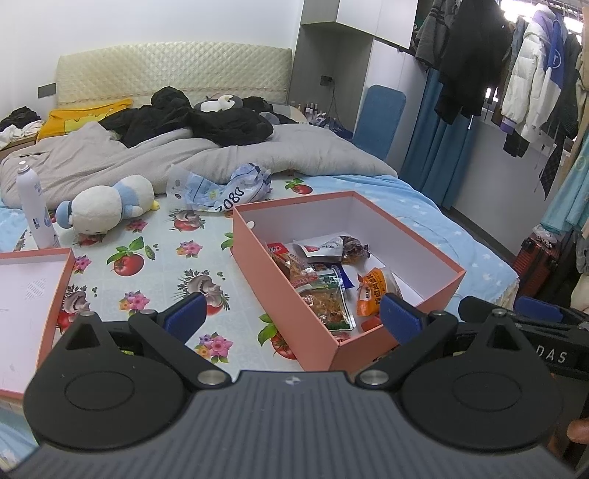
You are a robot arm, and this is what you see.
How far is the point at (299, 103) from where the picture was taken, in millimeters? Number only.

2173

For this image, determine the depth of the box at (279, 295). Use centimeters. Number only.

39

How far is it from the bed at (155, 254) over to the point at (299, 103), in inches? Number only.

80

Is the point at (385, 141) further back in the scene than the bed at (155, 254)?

yes

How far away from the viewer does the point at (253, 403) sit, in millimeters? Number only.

51

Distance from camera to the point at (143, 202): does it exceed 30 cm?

yes

